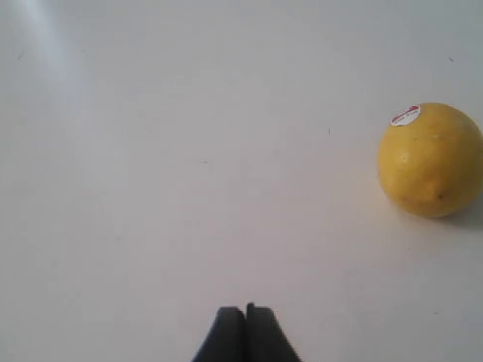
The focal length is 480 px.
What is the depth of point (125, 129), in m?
0.351
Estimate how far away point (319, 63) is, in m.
0.380
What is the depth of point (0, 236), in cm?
29.3
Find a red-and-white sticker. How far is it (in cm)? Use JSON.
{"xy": [408, 115], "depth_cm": 25.4}
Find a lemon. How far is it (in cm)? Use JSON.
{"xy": [432, 154], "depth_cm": 23.5}
